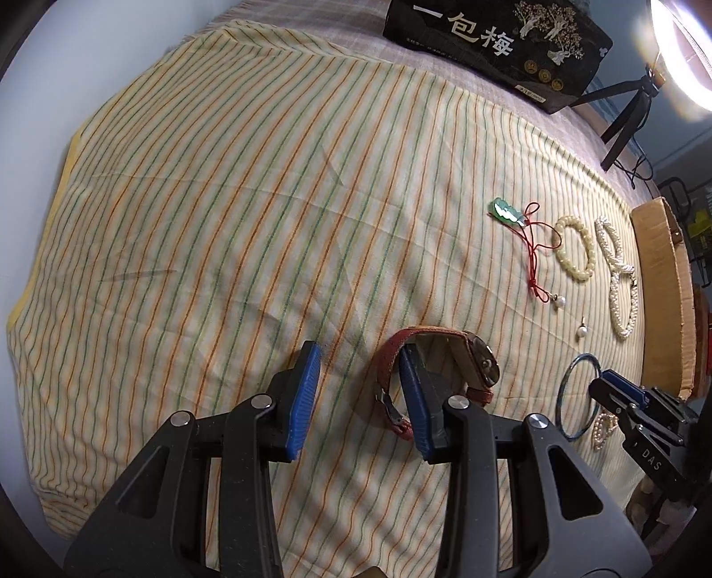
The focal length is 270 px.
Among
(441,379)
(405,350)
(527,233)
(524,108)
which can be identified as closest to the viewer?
(441,379)

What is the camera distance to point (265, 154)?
134mm

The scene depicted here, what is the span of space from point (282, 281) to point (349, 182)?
63mm

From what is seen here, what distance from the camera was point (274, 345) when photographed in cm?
11.7

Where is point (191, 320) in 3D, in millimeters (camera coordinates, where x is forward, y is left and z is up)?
(111, 78, -19)

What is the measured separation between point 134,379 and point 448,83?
29.7 cm

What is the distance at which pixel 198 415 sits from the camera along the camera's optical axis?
0.335 feet

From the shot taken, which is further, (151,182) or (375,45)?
(375,45)

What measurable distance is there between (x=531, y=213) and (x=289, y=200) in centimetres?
16.9

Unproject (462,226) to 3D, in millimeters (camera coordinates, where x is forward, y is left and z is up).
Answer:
(151, -62, 32)

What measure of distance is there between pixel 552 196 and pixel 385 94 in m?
0.159

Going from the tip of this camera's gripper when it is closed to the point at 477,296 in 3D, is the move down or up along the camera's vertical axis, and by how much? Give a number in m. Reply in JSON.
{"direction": "up", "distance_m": 0.026}

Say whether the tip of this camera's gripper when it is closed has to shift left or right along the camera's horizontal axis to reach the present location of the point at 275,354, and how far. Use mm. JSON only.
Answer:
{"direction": "left", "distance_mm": 36}

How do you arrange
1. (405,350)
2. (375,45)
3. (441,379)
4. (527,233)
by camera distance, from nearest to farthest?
(441,379)
(405,350)
(527,233)
(375,45)

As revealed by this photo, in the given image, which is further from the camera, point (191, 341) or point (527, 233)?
point (527, 233)

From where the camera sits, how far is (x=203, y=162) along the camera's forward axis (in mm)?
126

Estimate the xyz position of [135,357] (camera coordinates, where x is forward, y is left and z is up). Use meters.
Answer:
(0.100, 0.110, -0.038)

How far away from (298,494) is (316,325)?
0.288 feet

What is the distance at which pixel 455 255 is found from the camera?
0.146m

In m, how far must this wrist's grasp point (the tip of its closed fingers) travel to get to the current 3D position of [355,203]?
0.075

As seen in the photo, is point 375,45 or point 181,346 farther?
point 375,45

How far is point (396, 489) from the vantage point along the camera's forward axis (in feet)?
0.372

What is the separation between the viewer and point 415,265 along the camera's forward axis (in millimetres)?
138

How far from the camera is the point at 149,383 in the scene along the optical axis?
9.9 centimetres

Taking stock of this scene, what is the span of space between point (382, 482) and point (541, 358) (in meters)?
0.125

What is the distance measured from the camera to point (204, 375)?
0.352 feet

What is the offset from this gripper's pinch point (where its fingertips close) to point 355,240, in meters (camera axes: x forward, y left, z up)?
(0.004, 0.000, 0.055)
